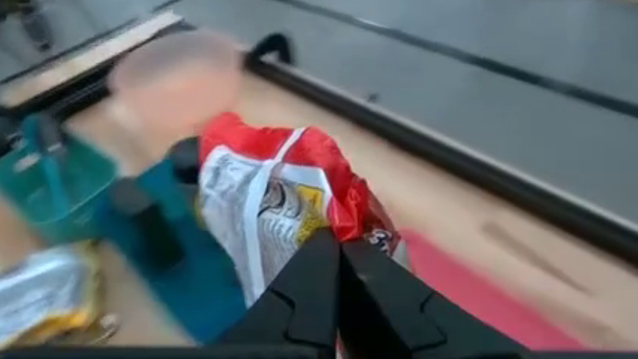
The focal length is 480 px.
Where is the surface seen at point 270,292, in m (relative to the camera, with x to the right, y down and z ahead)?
(-0.007, 0.017, 0.074)

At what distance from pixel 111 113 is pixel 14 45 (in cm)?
300.9

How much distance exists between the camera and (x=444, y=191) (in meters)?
0.497

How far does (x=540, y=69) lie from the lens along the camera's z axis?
212.4 cm

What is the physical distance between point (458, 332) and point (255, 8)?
316.2cm

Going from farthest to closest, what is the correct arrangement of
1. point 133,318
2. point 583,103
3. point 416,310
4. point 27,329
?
point 583,103 > point 133,318 > point 27,329 > point 416,310

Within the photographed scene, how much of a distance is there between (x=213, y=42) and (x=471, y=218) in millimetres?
418

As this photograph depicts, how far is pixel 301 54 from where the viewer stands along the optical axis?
2513mm

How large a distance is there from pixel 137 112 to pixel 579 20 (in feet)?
7.868

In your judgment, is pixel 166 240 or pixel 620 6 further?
pixel 620 6

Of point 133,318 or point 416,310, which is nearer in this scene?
point 416,310

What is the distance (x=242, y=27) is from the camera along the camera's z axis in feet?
9.289

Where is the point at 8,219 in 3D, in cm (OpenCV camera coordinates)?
(-36.4, 4.7, 54.8)

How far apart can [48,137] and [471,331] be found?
0.574 metres

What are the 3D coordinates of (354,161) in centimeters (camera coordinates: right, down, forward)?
(3.8, -2.0, 54.4)

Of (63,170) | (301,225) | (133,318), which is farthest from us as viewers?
(63,170)

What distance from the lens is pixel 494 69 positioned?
7.136 ft

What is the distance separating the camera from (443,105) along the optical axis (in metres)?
2.041

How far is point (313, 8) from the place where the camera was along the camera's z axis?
288.5cm

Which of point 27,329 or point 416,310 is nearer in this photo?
point 416,310

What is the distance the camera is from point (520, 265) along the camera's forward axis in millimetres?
427

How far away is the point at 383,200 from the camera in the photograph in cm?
49.9

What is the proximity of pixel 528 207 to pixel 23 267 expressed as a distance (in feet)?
1.538
